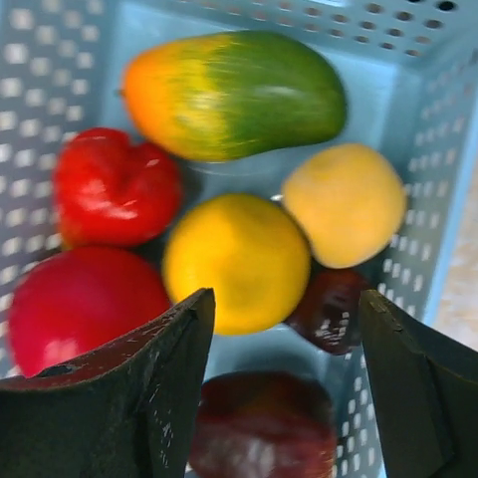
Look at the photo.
To tow the red fruit at [90, 294] closer to the centre of the photo, which side of it should the rope be tied to, left or right?
right
Were the red fruit at [90, 294] moved across to the gripper's other side, would it appear left of the gripper in the image?
no
